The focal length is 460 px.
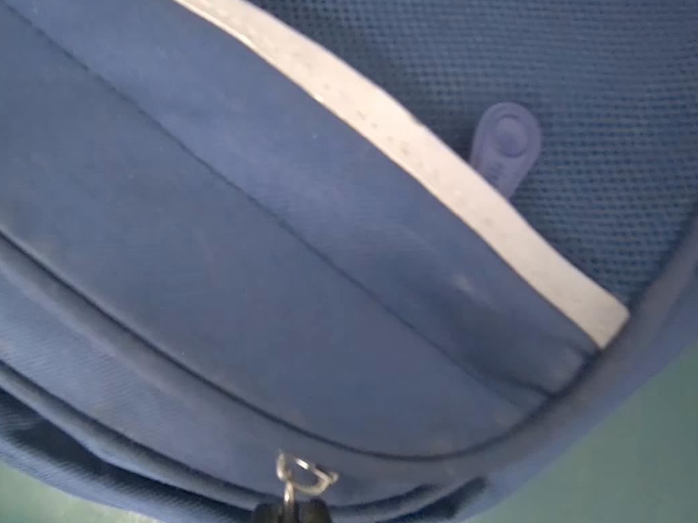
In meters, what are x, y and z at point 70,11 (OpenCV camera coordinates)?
(-0.055, -0.046, 0.083)

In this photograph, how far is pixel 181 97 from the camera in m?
0.09

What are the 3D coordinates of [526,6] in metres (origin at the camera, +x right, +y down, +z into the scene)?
(0.037, -0.052, 0.106)

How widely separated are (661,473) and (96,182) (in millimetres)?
271

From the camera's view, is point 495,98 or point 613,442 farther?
point 613,442

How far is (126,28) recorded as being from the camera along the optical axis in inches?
3.32

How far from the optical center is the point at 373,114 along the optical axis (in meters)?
0.09

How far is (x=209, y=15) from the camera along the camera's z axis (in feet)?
0.29

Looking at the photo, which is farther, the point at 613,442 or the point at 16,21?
the point at 613,442

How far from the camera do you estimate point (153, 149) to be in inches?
3.51

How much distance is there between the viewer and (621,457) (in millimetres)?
235

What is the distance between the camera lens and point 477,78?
4.07 inches

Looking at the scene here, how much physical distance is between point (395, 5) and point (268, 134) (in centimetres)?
3.7

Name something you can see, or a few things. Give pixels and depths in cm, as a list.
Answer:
- cloth (181, 157): 9.1 cm

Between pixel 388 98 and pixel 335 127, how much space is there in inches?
0.48

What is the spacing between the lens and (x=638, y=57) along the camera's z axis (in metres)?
0.11

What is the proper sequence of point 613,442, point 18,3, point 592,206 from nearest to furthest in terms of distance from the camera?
point 18,3
point 592,206
point 613,442
